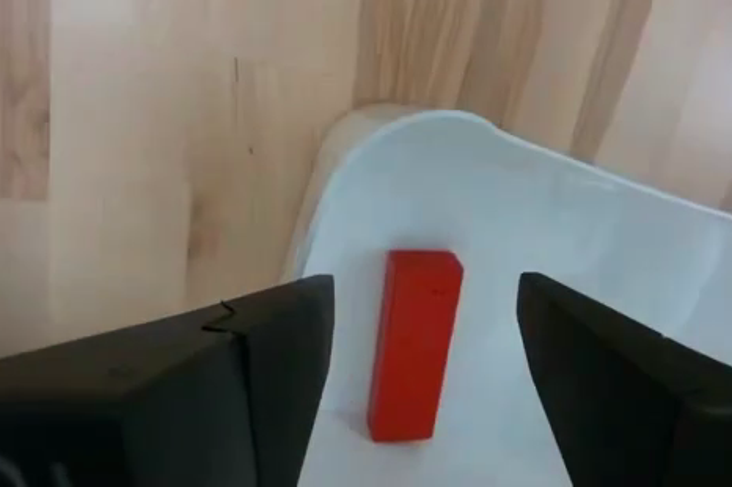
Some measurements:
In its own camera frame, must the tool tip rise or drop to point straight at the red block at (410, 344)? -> Down.
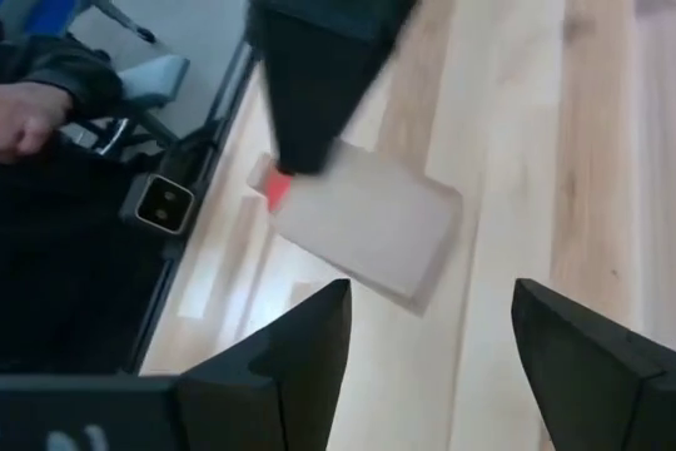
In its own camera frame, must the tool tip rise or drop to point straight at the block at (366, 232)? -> Up.
